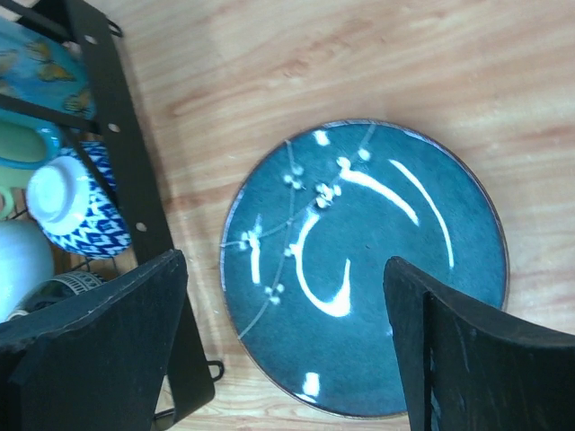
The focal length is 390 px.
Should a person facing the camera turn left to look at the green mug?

no

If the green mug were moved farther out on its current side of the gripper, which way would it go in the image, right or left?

left

